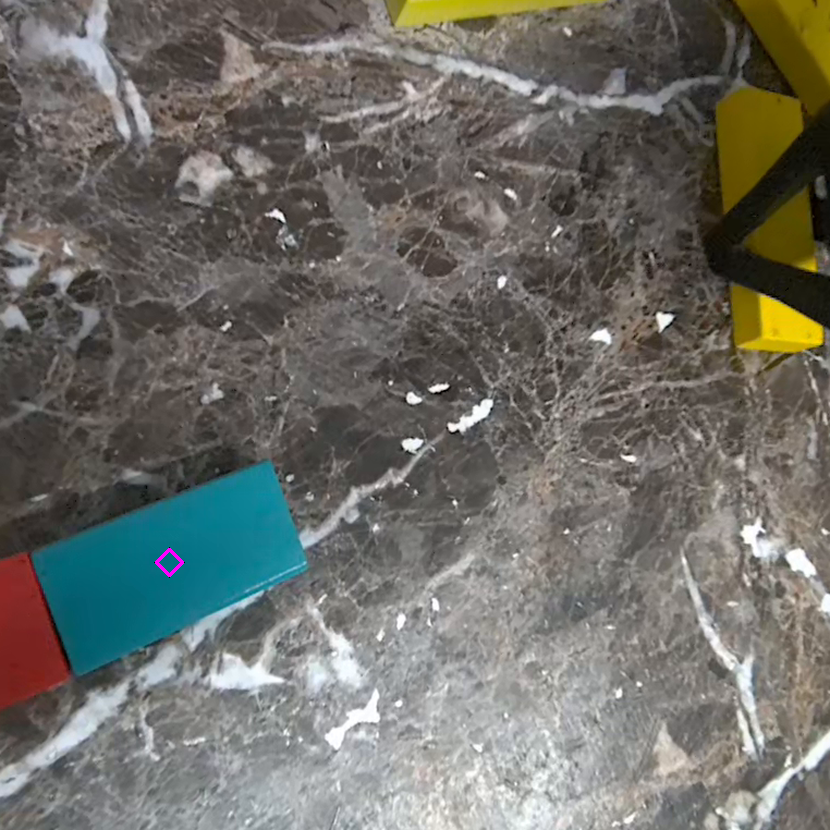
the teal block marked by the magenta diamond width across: 3 cm.
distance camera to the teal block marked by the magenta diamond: 18 cm.
